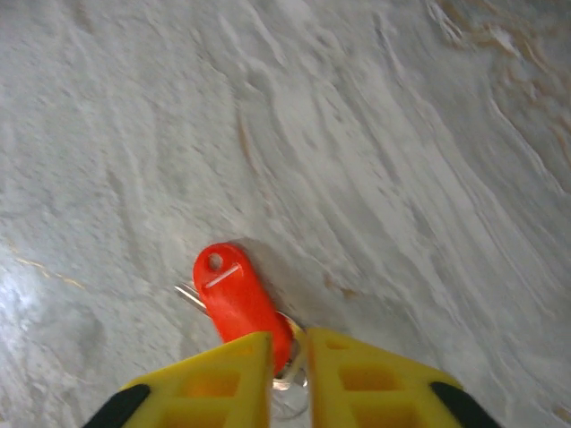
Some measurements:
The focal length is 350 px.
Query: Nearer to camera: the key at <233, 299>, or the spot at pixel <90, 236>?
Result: The key at <233, 299>
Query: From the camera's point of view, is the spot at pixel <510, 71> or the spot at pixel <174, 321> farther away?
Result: The spot at pixel <174, 321>
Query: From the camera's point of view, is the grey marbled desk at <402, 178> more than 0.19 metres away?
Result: No
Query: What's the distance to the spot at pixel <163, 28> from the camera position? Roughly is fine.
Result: About 0.13 metres
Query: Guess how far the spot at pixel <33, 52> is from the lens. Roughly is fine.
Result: About 0.15 metres
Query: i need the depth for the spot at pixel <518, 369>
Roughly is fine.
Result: About 0.10 metres
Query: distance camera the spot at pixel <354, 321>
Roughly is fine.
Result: About 0.11 metres
